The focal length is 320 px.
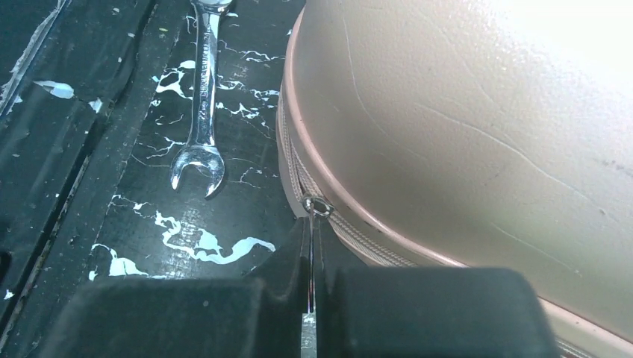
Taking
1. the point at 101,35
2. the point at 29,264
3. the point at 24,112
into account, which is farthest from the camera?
the point at 101,35

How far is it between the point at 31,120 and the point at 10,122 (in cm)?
1.4

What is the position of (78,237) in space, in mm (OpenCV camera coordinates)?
(-177, 41, 238)

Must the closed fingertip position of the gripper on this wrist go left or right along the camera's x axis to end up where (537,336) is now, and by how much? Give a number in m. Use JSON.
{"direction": "right", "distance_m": 0.023}

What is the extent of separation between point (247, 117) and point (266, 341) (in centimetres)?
26.2

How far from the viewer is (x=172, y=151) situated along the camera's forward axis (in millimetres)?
264

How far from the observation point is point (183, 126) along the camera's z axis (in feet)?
0.89

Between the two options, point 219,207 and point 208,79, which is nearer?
point 219,207

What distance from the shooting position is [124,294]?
3.3 cm

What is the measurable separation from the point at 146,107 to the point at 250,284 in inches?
11.34

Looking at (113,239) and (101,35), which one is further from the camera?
(101,35)

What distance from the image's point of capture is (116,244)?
9.40 inches

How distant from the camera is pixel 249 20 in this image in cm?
31.2

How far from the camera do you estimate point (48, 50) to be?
0.887ft

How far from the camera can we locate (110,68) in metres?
0.28

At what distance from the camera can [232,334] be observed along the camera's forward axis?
0.03m

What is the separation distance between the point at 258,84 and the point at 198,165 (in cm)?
9.2

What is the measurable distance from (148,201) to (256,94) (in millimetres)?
129

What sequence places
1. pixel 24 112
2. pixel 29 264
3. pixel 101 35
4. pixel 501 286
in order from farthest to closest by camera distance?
1. pixel 101 35
2. pixel 24 112
3. pixel 29 264
4. pixel 501 286

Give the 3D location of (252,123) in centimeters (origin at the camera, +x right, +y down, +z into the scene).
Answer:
(-5.6, -5.2, 28.3)

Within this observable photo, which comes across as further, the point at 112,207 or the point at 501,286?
the point at 112,207

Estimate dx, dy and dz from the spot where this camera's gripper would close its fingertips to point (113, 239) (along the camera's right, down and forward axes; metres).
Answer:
(-0.150, 0.023, 0.090)

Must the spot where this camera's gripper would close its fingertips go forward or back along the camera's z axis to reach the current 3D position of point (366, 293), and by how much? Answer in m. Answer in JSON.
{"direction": "back", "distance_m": 0.117}

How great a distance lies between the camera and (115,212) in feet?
0.80

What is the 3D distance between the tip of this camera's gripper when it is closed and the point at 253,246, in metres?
0.12

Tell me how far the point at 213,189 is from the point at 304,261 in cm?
18.9

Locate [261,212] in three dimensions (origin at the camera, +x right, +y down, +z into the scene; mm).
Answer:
(-45, 25, 264)
